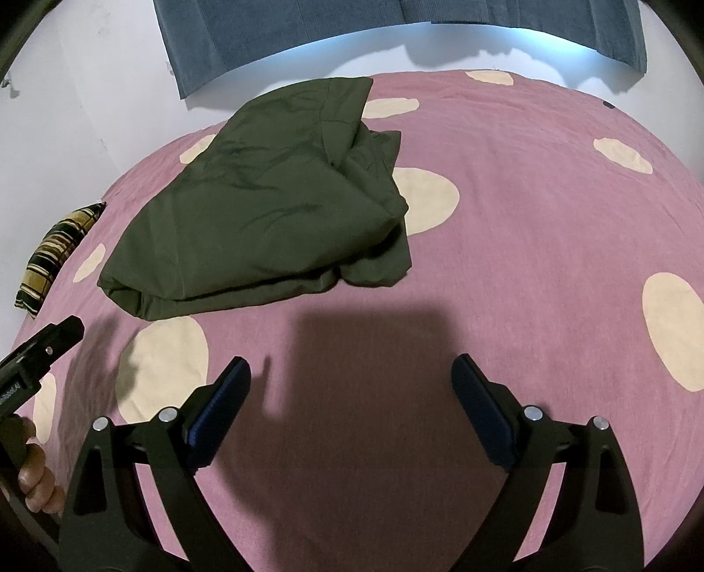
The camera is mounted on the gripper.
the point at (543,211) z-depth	18.3 cm.
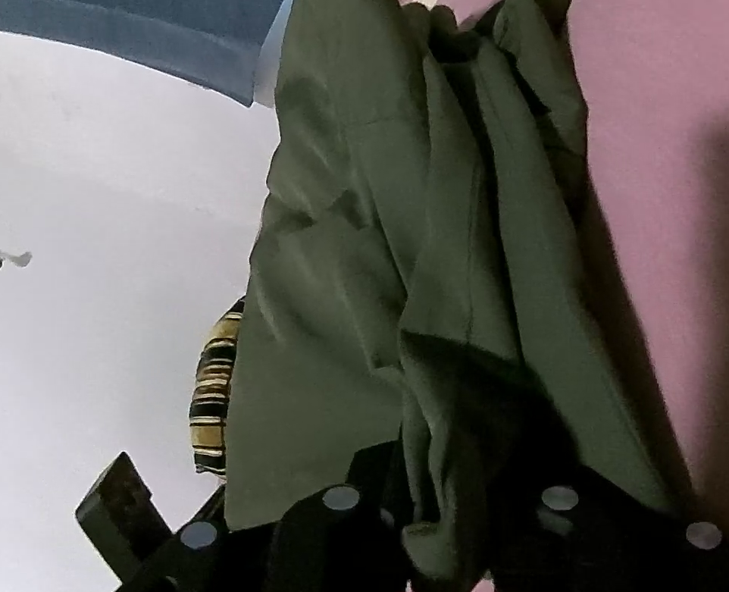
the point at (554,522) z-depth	7.2 cm.
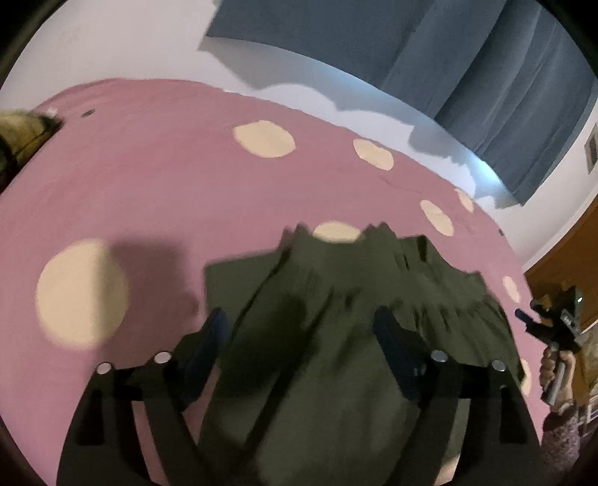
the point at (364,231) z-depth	30.1 cm.
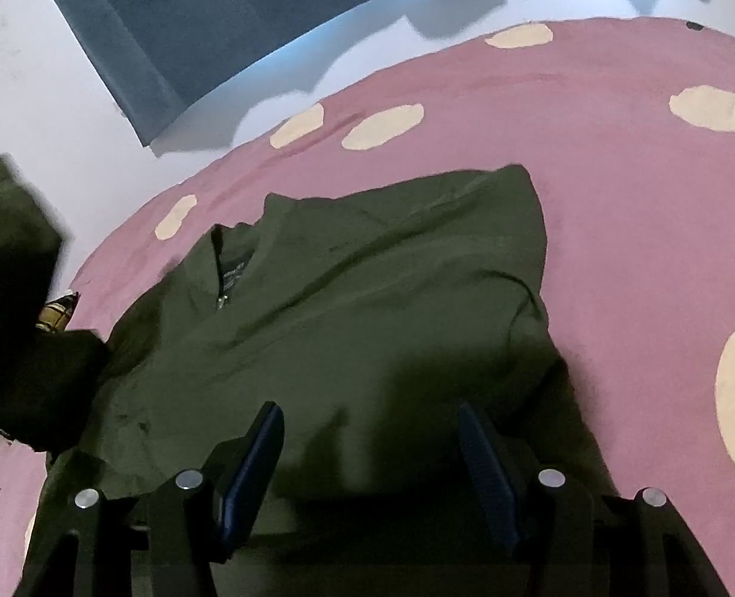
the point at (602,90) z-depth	27.1 cm.
